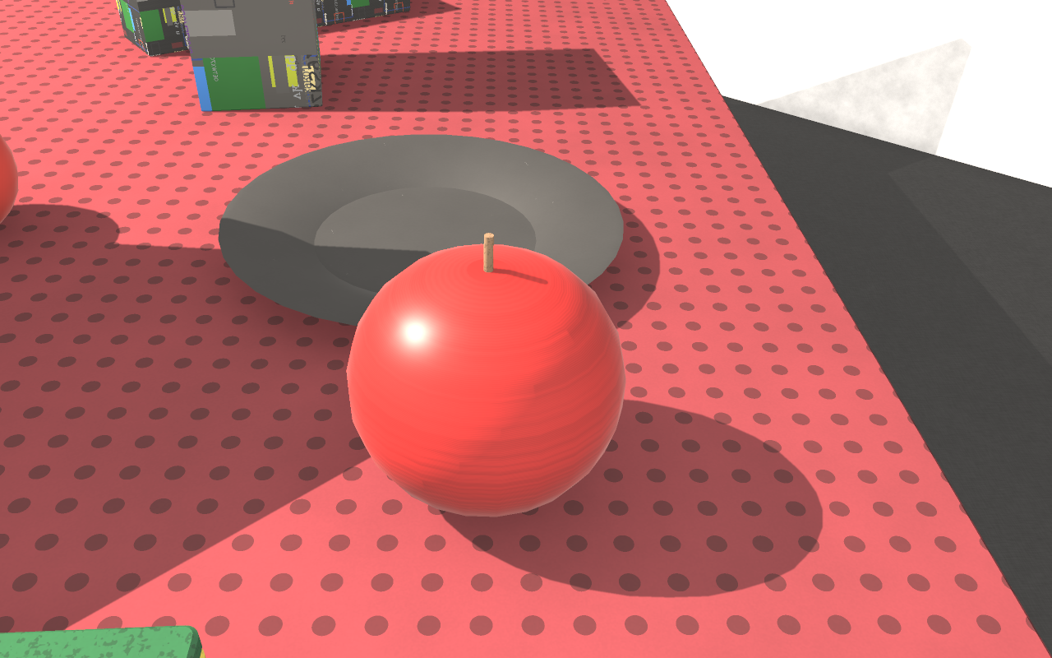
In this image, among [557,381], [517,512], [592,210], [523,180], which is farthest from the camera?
[523,180]

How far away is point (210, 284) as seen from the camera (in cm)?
33.7

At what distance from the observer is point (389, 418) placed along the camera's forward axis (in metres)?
0.209

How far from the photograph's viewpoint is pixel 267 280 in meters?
0.315

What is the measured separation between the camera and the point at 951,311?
1.578m

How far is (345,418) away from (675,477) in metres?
0.107

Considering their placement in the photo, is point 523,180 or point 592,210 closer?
point 592,210

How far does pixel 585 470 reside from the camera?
22.6cm

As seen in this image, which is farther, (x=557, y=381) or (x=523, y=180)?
(x=523, y=180)

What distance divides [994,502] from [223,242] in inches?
46.61

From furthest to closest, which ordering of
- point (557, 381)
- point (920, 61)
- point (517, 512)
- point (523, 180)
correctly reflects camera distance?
point (920, 61) > point (523, 180) > point (517, 512) > point (557, 381)

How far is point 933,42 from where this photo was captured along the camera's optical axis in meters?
2.047

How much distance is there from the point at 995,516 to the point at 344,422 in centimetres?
115.8

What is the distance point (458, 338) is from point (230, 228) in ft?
0.589

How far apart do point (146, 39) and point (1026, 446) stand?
1297 mm

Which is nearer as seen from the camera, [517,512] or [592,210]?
[517,512]

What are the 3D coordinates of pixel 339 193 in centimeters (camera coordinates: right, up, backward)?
(-8.5, 6.2, -38.9)

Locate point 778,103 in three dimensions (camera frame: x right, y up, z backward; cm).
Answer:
(70.1, 62.6, -235.6)

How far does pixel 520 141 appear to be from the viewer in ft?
1.511

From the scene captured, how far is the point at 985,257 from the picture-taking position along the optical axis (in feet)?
5.721

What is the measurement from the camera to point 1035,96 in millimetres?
1965

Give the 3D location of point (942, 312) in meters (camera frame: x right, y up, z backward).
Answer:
(0.770, 0.030, -1.572)

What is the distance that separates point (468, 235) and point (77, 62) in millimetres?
333
